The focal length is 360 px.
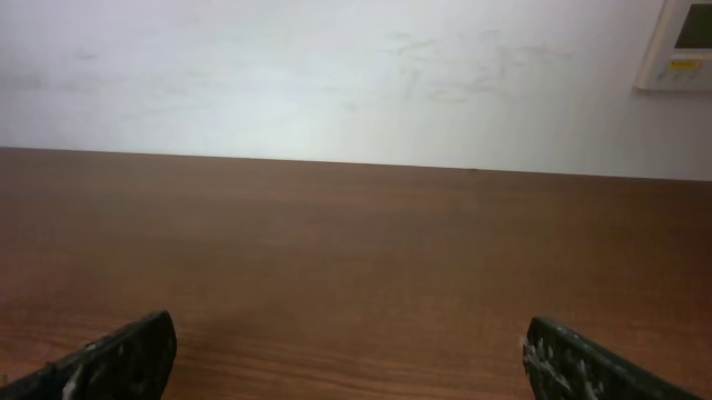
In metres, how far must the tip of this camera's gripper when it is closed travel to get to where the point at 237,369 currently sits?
0.228

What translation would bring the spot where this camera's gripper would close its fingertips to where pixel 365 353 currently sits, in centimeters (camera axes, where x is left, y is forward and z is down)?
(-1.0, 19.7, 9.1)

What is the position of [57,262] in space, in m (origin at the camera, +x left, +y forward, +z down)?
(0.328, 0.397, 0.071)

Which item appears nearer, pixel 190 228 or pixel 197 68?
pixel 190 228

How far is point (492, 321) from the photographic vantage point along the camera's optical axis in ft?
1.054

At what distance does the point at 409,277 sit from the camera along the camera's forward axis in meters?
0.374

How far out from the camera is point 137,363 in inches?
3.08

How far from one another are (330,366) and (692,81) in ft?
2.014

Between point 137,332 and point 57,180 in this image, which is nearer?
point 137,332

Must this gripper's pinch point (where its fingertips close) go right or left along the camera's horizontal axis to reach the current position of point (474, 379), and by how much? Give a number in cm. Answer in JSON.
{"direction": "right", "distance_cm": 9.2}

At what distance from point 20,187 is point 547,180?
0.833 m

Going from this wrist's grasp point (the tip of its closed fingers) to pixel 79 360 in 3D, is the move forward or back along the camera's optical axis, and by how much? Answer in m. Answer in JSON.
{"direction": "back", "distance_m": 0.030}

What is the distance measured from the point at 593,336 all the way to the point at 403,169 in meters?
0.372

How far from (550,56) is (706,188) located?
32.4 cm

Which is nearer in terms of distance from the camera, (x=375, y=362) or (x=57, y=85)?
(x=375, y=362)

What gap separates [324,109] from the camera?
1.963 ft

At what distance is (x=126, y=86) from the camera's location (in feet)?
2.041

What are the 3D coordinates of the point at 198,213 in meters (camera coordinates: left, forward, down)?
(0.209, 0.487, 0.020)

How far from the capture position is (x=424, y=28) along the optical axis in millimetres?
522

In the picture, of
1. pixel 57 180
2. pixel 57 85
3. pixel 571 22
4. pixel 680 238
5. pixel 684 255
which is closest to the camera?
pixel 684 255

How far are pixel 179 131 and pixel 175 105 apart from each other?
0.159 feet

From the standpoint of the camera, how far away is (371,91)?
57.5 centimetres

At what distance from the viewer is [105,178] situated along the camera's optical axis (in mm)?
588

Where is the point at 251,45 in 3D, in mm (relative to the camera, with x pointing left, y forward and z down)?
(158, 564, -242)

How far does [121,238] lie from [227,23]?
13.82 inches

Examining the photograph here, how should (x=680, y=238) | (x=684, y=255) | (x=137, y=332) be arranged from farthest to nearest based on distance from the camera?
(x=680, y=238) > (x=684, y=255) > (x=137, y=332)

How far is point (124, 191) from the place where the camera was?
544 millimetres
